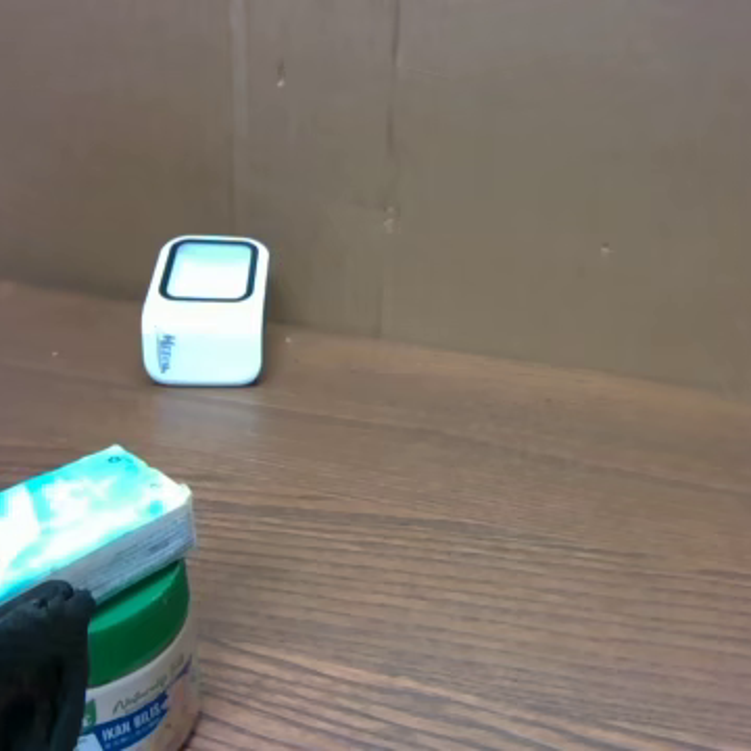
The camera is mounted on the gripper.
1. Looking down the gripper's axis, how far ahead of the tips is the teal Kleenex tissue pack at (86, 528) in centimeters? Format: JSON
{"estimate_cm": 10.2}
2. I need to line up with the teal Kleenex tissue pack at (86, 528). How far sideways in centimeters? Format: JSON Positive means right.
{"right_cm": -11.5}
